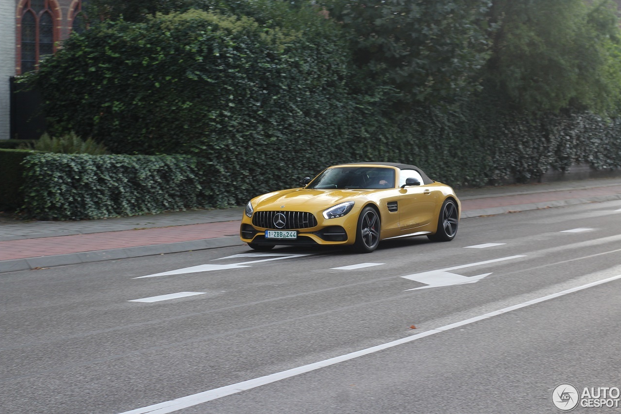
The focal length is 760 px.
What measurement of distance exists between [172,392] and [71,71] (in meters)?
15.6

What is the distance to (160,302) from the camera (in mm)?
7329

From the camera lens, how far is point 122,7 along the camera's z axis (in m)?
20.7

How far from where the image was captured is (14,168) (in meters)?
14.7

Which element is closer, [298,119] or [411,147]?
[298,119]

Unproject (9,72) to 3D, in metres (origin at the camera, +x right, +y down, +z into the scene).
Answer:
(-10.99, -4.92, 27.64)

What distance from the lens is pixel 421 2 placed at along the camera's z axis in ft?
68.7

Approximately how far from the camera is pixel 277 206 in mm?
11094

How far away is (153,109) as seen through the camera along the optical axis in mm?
17640

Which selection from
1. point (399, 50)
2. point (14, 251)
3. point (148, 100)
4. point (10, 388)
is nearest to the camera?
point (10, 388)

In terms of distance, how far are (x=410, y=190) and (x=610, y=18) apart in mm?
18565

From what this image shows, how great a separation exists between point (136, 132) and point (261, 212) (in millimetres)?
7800

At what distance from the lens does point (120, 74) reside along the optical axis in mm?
17859

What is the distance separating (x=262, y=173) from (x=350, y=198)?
7.68 m

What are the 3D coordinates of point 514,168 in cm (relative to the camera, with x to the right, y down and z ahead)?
(782, -146, 2904)

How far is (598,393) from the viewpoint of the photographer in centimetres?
443

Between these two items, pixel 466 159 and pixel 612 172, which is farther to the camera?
pixel 612 172

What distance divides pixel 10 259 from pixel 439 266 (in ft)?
18.4

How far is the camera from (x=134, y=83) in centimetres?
1775

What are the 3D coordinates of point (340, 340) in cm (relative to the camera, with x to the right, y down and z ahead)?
(23, 101, 569)

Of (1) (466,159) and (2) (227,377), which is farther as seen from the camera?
(1) (466,159)

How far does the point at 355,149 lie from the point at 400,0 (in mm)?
4208

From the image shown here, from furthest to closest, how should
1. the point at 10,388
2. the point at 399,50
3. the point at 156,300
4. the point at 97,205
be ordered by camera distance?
the point at 399,50 → the point at 97,205 → the point at 156,300 → the point at 10,388
